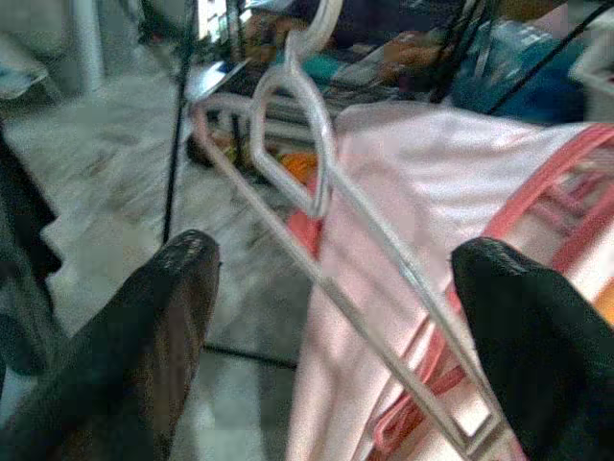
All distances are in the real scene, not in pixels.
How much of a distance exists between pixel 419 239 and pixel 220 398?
744 millimetres

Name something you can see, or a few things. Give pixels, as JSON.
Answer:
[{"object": "pale hanger", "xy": [317, 193]}]

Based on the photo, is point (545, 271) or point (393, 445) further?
point (393, 445)

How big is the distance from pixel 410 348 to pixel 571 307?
0.730ft

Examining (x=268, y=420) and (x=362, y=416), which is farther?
(x=268, y=420)

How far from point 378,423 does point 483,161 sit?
210 mm

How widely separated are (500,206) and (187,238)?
0.205m

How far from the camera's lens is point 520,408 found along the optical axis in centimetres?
7.5

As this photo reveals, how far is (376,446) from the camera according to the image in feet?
1.001

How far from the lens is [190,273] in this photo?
80 millimetres

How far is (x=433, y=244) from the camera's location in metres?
0.259

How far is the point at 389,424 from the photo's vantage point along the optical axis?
29.8 centimetres

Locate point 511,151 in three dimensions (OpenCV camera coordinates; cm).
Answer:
(12.3, -4.5, 23.2)

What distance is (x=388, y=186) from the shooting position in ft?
0.935

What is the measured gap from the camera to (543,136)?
219 mm

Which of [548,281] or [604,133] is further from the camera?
[604,133]

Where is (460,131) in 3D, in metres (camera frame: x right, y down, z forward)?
(0.101, -0.063, 0.253)

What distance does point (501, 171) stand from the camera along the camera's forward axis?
23.8 centimetres
